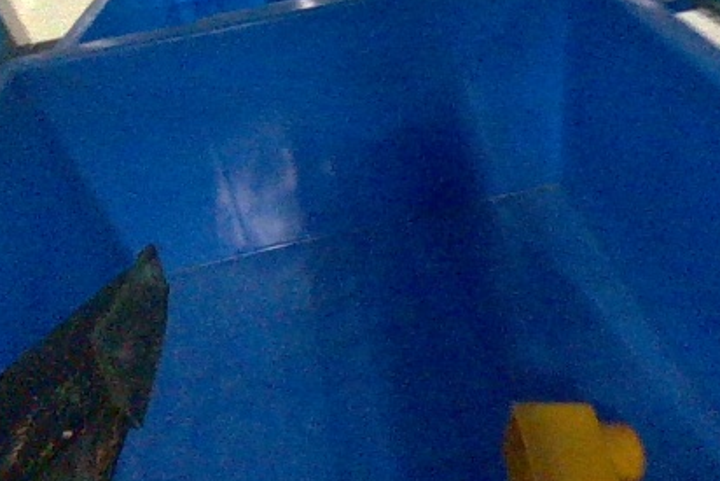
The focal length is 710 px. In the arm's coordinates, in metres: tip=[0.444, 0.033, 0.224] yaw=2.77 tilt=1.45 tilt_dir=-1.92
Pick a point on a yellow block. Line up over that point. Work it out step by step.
Yellow block: at (581, 480)
Going straight down, the gripper lands: below the picture
Error right in the picture ≈ 0.036 m
Error up in the picture ≈ 0.067 m
Picture right, in the arm's axes = (cos(yaw), sin(yaw)) = (cos(2.77), sin(2.77)) = (-0.932, 0.363)
Picture up, in the arm's axes = (-sin(yaw), cos(yaw)) = (-0.363, -0.932)
Move = error right × picture right + error up × picture up = 0.036 × (-0.932, 0.363) + 0.067 × (-0.363, -0.932) = (-0.058, -0.049) m
New position = tip + move = (0.444, 0.033) + (-0.058, -0.049) = (0.386, -0.016) m
Distance to move = √((-0.058)² + (-0.049)²) = 0.076 m
Lined up to begin with (within 0.02 m)? 0.076 ≥ 0.02, so no
